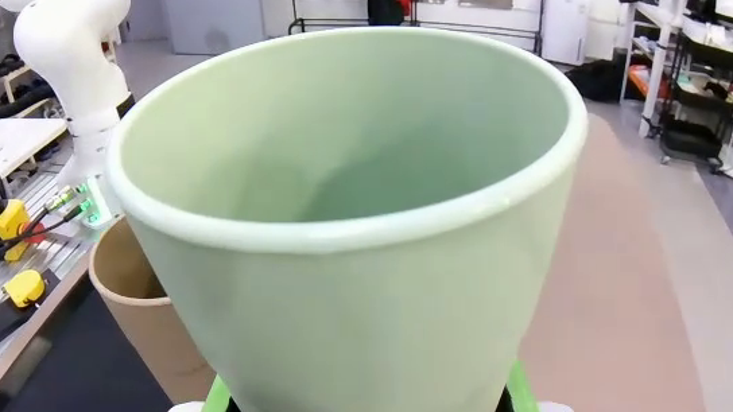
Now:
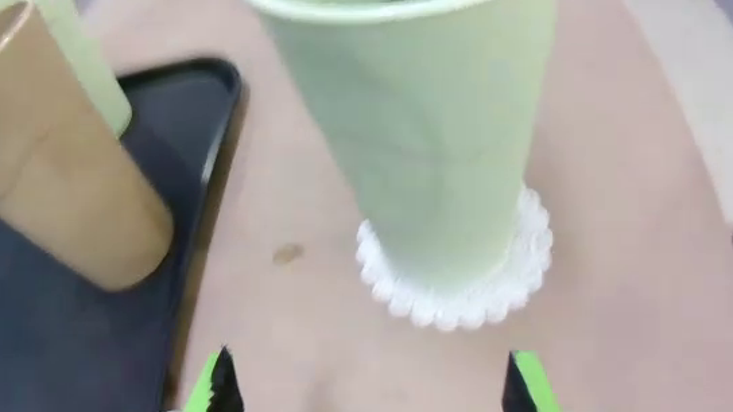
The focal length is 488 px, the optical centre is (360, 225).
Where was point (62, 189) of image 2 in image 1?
hidden
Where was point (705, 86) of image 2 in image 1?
[707, 308]
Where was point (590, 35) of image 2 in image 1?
[638, 306]
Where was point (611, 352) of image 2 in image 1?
out of view
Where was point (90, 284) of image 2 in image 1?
out of view
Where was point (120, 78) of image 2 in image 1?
hidden
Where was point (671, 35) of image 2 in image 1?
[683, 256]
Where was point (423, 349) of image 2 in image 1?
out of view
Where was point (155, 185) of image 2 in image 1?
hidden
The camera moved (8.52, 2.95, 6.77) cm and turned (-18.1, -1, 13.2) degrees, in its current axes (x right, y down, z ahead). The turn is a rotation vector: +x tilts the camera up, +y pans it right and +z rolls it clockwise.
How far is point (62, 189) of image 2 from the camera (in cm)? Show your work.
In image 1: hidden, so can't triangulate
Estimated depth ≈ 19.0 cm
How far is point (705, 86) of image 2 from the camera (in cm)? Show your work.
In image 1: (707, 308)
Lens distortion: too large to triangulate
Estimated depth ≈ 130.1 cm
